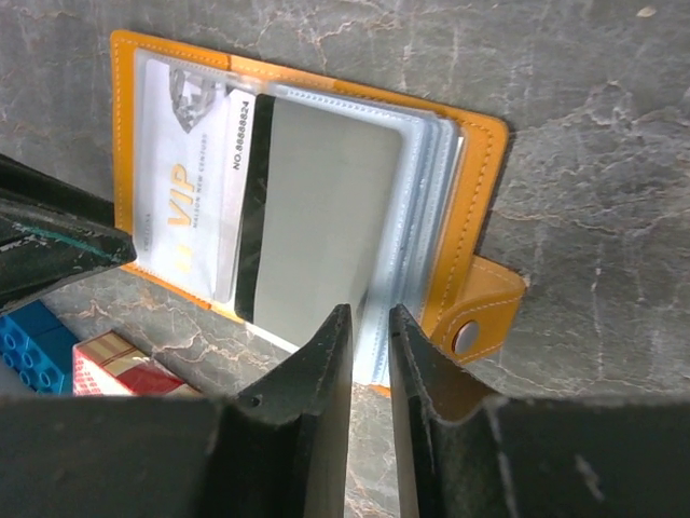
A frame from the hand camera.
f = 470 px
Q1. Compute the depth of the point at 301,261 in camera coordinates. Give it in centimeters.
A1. Depth: 16.7 cm.

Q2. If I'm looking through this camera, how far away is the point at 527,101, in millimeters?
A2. The camera is 127 mm from the point at 527,101.

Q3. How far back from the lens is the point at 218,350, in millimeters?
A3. Roughly 220 mm.

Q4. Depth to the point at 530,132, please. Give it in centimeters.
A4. Maybe 12.8 cm.

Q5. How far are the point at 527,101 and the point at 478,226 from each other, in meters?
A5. Looks like 0.038 m.

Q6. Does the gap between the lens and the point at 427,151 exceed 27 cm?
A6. no

